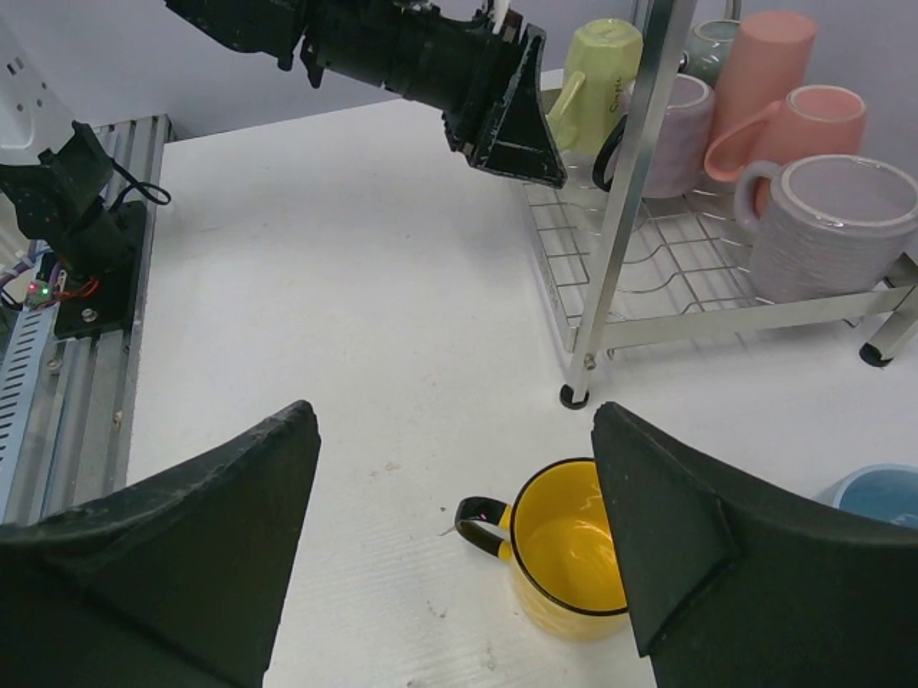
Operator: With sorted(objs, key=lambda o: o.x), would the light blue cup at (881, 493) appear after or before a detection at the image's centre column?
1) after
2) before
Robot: 1
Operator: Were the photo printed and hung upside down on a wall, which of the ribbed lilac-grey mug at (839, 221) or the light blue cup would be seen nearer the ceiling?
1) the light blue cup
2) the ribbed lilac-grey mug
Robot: 1
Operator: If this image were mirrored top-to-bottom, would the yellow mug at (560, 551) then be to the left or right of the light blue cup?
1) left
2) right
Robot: 1
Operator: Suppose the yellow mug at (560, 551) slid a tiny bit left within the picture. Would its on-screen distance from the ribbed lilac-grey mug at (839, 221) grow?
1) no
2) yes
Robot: 2
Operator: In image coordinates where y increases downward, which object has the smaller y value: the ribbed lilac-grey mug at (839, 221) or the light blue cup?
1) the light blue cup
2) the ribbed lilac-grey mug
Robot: 2
